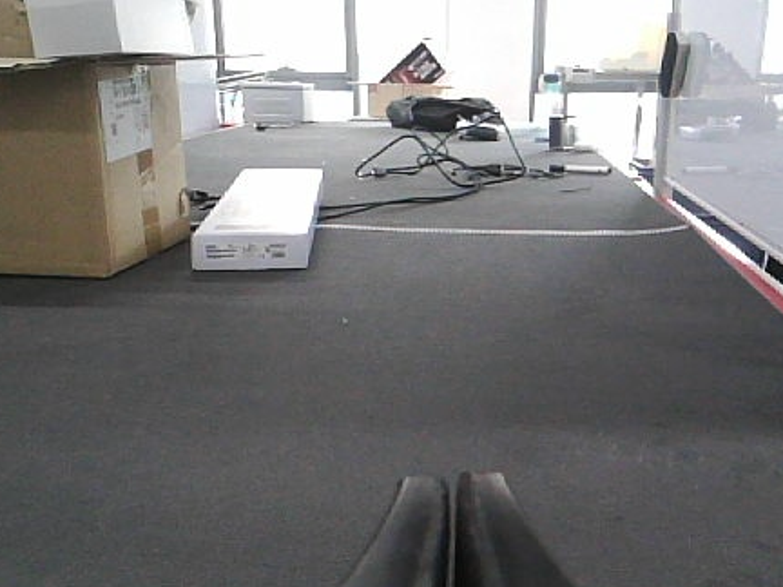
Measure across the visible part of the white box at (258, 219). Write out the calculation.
Physical size ≈ 14.1 cm
Opposite edges: (205, 219), (314, 219)
Size in the image = 314 − 205 = 109 px
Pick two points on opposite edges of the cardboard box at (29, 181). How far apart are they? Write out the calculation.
Physical size ≈ 23.8 cm
Opposite edges: (29, 64), (29, 272)
Size in the image = 272 − 64 = 208 px
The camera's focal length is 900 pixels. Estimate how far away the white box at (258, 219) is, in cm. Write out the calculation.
Distance from the camera = focal length × physical size / size in the image = 900 × 14.1 / 109 = 116.4 cm
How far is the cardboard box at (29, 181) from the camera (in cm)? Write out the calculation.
Distance from the camera = focal length × physical size / size in the image = 900 × 23.8 / 208 = 103.0 cm
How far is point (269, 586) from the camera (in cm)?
46.2
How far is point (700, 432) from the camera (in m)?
0.655
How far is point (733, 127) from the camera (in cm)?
134.8
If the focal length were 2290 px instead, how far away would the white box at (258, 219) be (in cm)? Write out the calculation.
Distance from the camera = focal length × physical size / size in the image = 2290 × 14.1 / 109 = 296.2 cm
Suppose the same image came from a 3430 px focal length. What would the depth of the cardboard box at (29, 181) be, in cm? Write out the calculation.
Distance from the camera = focal length × physical size / size in the image = 3430 × 23.8 / 208 = 392.5 cm
